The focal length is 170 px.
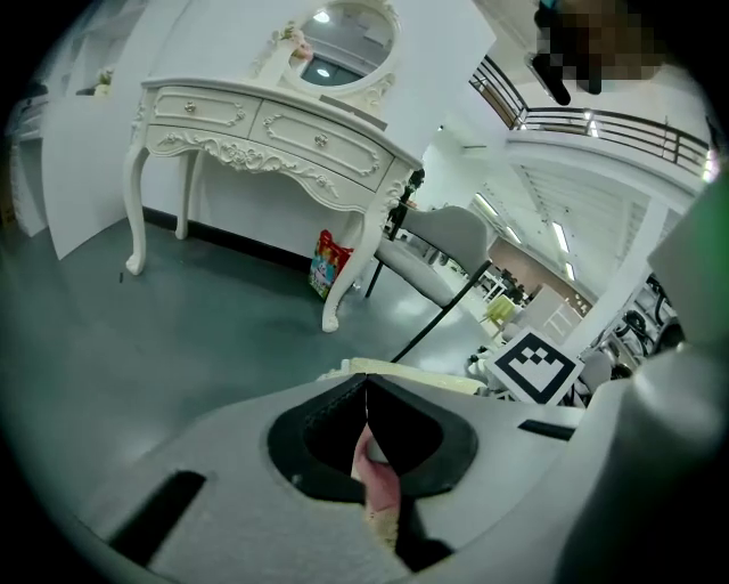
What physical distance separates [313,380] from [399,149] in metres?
0.79

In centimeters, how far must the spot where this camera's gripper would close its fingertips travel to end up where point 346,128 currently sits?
52.9

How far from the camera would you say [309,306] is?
2.790 feet

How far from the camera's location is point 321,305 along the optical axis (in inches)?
35.48

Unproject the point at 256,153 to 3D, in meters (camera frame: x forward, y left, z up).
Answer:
(0.353, 0.295, 0.368)

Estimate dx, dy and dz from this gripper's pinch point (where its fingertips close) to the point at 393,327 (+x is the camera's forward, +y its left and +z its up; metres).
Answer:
(0.964, -0.177, -0.203)

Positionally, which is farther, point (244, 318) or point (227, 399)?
point (244, 318)

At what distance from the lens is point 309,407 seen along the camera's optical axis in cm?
6.4

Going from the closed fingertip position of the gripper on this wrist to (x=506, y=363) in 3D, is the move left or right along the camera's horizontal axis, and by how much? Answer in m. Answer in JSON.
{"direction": "right", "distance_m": 0.102}

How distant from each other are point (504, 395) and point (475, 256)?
0.81 metres

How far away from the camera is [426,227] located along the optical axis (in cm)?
87.1

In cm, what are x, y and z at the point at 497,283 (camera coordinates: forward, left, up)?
(468.6, -421.7, 14.0)

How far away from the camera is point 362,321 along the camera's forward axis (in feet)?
3.19

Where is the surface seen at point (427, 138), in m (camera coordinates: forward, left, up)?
(0.725, -0.341, 0.807)

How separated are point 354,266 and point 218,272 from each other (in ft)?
2.25

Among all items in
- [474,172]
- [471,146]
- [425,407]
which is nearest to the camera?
[425,407]

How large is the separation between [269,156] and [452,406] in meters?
0.59

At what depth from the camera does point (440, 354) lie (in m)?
1.09

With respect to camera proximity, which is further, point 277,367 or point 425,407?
point 277,367

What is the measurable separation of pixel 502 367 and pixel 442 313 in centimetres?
56.3

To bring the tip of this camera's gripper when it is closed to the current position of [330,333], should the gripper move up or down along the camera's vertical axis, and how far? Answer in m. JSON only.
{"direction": "down", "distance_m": 0.162}

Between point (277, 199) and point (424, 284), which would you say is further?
point (277, 199)

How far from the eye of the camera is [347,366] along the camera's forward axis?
0.24 m

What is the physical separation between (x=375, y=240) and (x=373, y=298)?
70.5 centimetres

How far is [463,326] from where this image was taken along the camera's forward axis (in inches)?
67.35

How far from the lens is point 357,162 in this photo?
0.41 m

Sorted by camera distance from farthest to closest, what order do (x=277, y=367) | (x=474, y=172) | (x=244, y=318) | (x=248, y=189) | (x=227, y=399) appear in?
1. (x=474, y=172)
2. (x=248, y=189)
3. (x=244, y=318)
4. (x=277, y=367)
5. (x=227, y=399)
